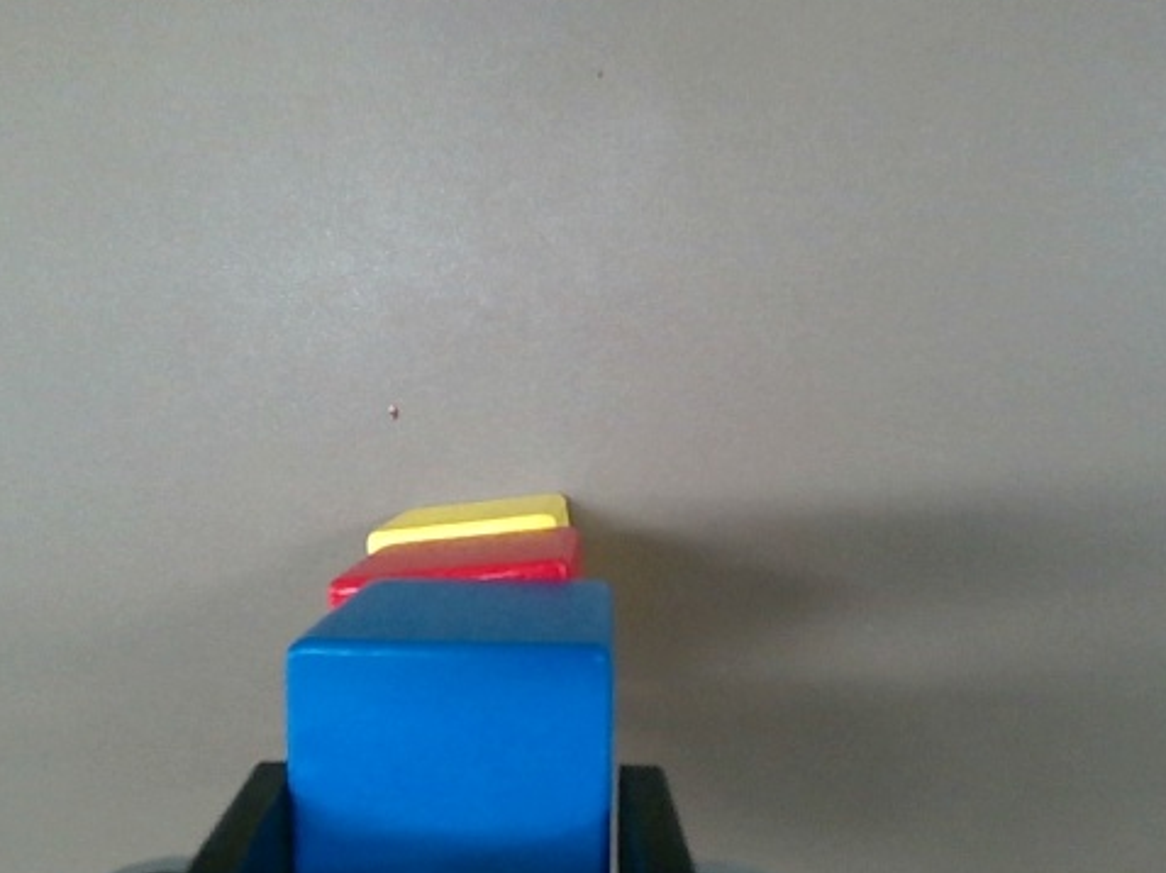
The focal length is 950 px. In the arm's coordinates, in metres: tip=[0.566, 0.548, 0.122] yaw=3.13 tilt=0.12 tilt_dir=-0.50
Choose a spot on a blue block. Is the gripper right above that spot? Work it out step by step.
Blue block: pixel (452, 791)
Going straight down, the gripper lands at: (466, 817)
Offset right in the image ~ 0.002 m
Offset up in the image ~ 0.014 m
Image right, in the arm's axes = (cos(yaw), sin(yaw)) = (cos(3.13), sin(3.13)) = (-1.000, 0.012)
Image up, in the arm's axes = (-sin(yaw), cos(yaw)) = (-0.012, -1.000)
Move = offset right * image right + offset up * image up = 0.002 * (-1.000, 0.012) + 0.014 * (-0.012, -1.000) = (-0.002, -0.014) m
New position = tip + move = (0.566, 0.548) + (-0.002, -0.014) = (0.564, 0.534) m
Distance to move = sqrt((-0.002)**2 + (-0.014)**2) = 0.014 m
Lined up (within 0.02 m)? 0.014 < 0.02, so yes
